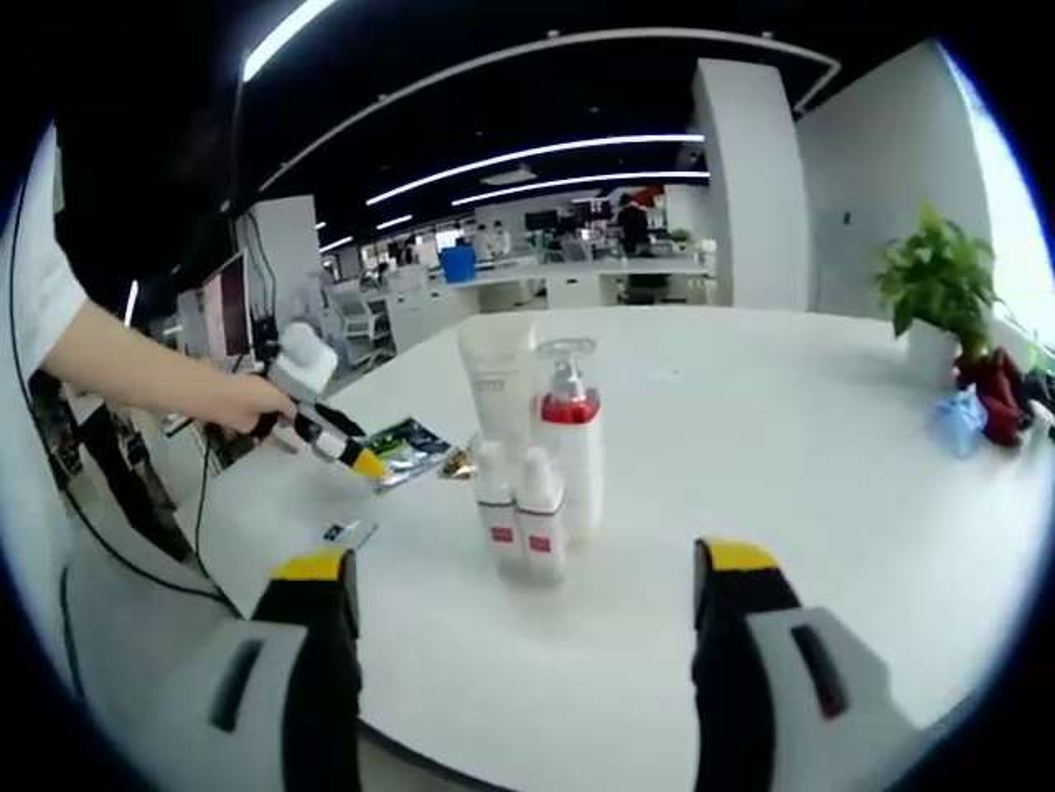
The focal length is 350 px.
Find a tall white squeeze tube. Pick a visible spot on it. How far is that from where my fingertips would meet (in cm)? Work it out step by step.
Where the fingertips would meet: at (553, 534), depth ~ 12.8 cm
Tall white squeeze tube: at (497, 342), depth ~ 23.4 cm
Ahead = object depth - fingertip depth = 23.4 - 12.8 = 10.6 cm
Right of the fingertips ~ -3.0 cm
Down from the fingertips ~ -9.0 cm
Distance = sqrt(ahead**2 + right**2 + down**2) = sqrt(10.6**2 + (-3.0)**2 + (-9.0)**2) = 14.2 cm
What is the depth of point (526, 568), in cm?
23.6
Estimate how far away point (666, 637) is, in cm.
17.5
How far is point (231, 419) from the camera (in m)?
0.263
